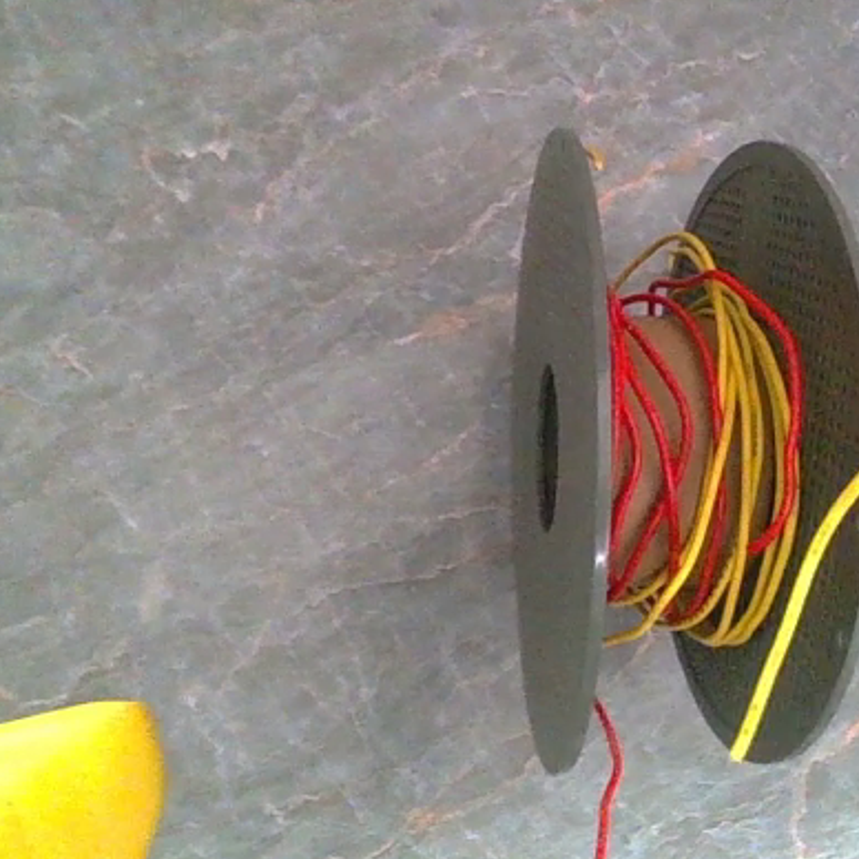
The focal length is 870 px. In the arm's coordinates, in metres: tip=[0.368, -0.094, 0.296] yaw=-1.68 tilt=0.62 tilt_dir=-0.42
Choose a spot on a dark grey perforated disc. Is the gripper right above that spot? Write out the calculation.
Dark grey perforated disc: pixel (771, 220)
Going straight down, the gripper lands at: (441, 596)
Error right in the picture ≈ 0.089 m
Error up in the picture ≈ 0.113 m
Picture right, in the arm's axes = (cos(yaw), sin(yaw)) = (cos(-1.68), sin(-1.68)) = (-0.109, -0.994)
Picture up, in the arm's axes = (-sin(yaw), cos(yaw)) = (0.994, -0.109)
Move = error right × picture right + error up × picture up = 0.089 × (-0.109, -0.994) + 0.113 × (0.994, -0.109) = (0.103, -0.101) m
New position = tip + move = (0.368, -0.094) + (0.103, -0.101) = (0.471, -0.195) m
Length of the move = √(0.103² + (-0.101)²) = 0.144 m
Lined up (within 0.02 m)? 0.144 ≥ 0.02, so no
